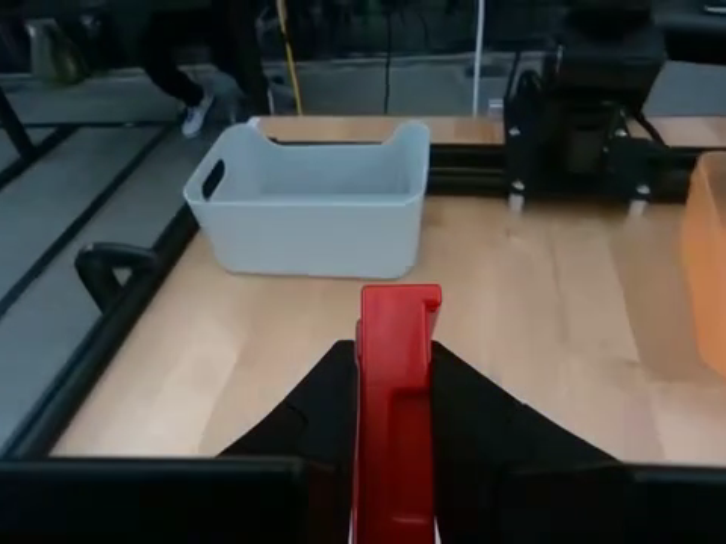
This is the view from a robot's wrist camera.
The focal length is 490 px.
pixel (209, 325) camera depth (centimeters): 38.9
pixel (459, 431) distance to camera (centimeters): 7.2
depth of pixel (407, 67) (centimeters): 288.5
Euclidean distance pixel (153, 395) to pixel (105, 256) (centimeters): 14.5
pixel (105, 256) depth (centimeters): 41.3
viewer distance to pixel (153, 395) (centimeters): 34.2
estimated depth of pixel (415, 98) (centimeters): 255.7
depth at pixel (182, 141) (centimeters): 240.8
